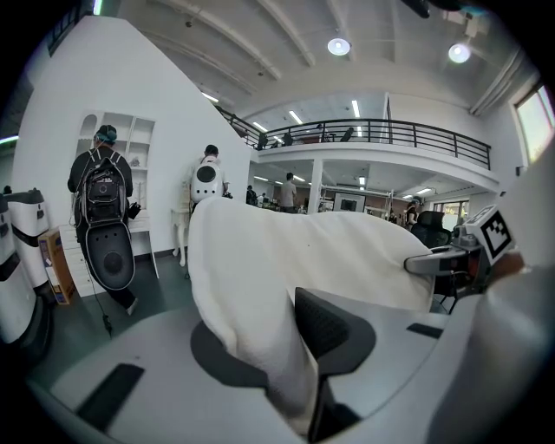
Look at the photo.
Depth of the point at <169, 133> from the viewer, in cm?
127.1 cm
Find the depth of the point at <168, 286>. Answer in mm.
1097 mm
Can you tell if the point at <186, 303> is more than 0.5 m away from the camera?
yes
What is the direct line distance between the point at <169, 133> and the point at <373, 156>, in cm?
410.9 cm
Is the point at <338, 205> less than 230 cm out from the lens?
yes
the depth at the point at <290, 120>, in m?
5.689 m
